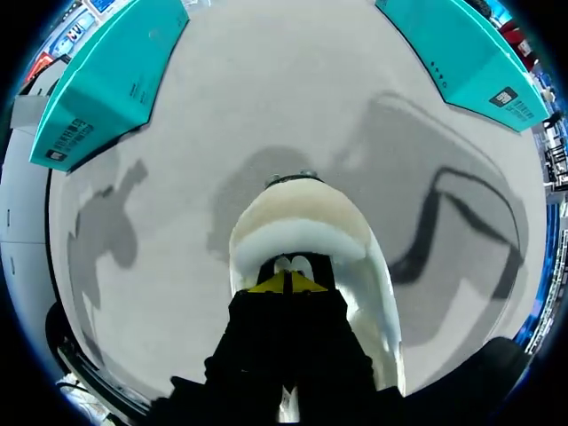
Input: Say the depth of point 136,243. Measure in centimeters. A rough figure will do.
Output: Around 17 cm.
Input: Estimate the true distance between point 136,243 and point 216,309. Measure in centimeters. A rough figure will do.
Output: Around 13 cm.
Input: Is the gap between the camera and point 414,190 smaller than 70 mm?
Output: No
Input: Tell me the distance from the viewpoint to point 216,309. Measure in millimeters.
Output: 161 mm from the camera.
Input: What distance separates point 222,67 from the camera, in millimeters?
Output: Maybe 186 mm.
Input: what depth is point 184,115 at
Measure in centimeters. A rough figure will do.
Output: I'd say 18 cm.
